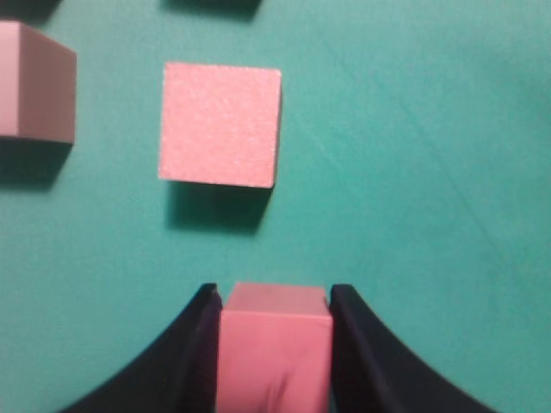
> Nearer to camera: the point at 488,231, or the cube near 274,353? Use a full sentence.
Looking at the point at 488,231 and the cube near 274,353, the camera sits closer to the cube near 274,353.
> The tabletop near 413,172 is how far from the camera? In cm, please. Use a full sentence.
The distance from the camera to the tabletop near 413,172 is 14.1 centimeters.
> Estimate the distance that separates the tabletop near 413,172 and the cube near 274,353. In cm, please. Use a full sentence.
The distance from the tabletop near 413,172 to the cube near 274,353 is 7.6 centimeters.
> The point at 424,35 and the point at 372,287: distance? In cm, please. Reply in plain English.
Straight-line distance, the point at 424,35 to the point at 372,287: 8.5 centimeters.
